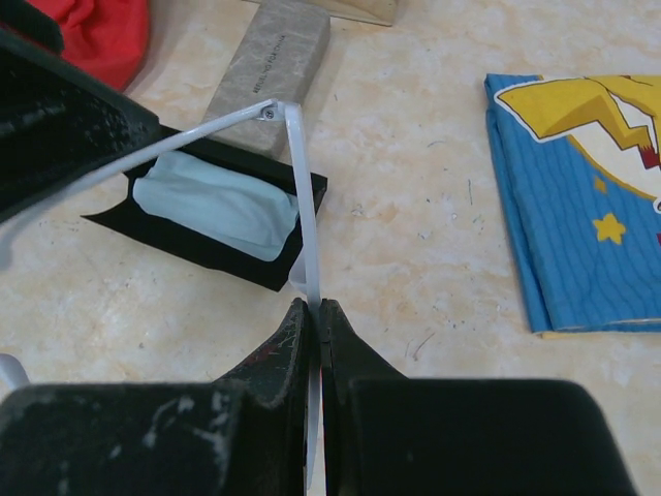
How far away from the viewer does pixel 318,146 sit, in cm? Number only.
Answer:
36.5
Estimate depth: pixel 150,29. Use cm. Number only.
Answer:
40.1
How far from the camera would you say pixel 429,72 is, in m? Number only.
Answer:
0.394
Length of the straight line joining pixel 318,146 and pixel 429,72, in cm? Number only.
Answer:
13.7
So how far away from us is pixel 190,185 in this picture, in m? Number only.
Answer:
0.340
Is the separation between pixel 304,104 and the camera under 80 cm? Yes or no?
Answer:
Yes.
